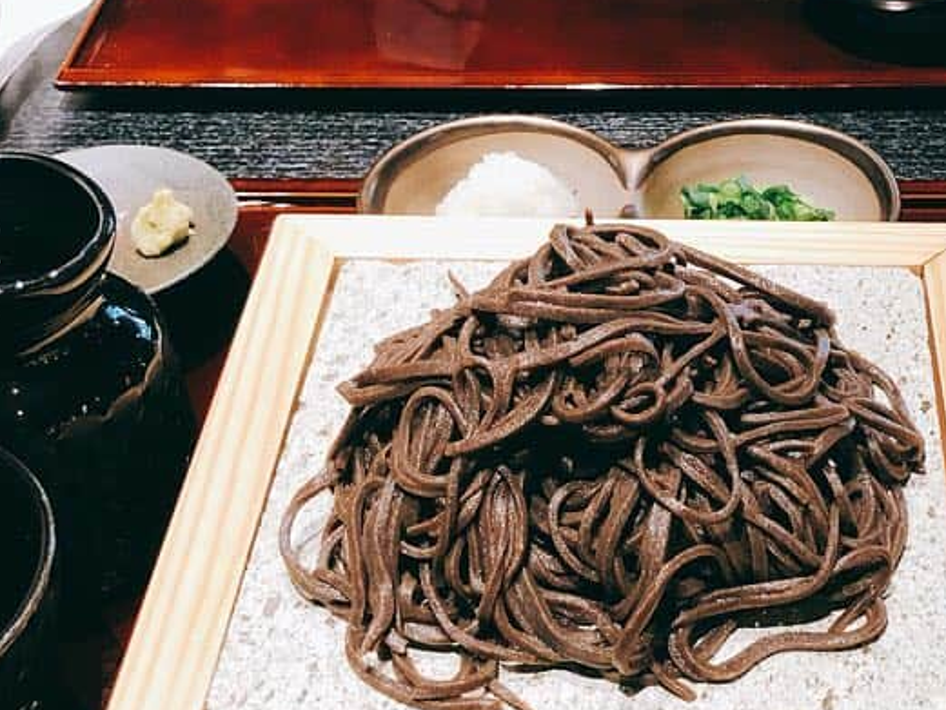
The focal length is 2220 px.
I need the width of the black soba noodle at <607, 480>.
A) 0.241 metres B) 0.154 metres C) 0.099 metres
-> B
Depth to the black soba noodle at <607, 480>, please.
A) 1.495 metres B) 0.753 metres C) 0.534 metres D) 1.061 metres
-> C
